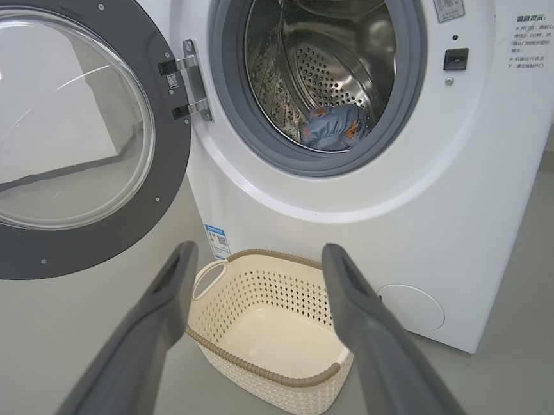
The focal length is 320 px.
Given 400 mm, is the clothes near x=333, y=128 nearer the camera than that? Format: JSON

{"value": false}

What's the length of the vector from the clothes near x=333, y=128 to the spot at pixel x=480, y=154 (mm)? Format: JSON

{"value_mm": 253}

which is nearer, the spot at pixel x=480, y=154 or the spot at pixel x=154, y=65
Format: JSON

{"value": "spot at pixel x=480, y=154"}

Determine the additional camera distance of the spot at pixel x=192, y=29 over the spot at pixel x=437, y=49. Use mm. Format: JSON

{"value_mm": 138}

Depth reading at the spot at pixel x=222, y=50 (mm)? Format: JSON

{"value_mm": 463}

Compute the depth of the spot at pixel x=39, y=1 in camera coordinates. Use mm. Format: JSON

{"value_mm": 330}

Please report the distance between the lens and the spot at pixel x=164, y=123. Use mm. Format: JSON

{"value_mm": 483}

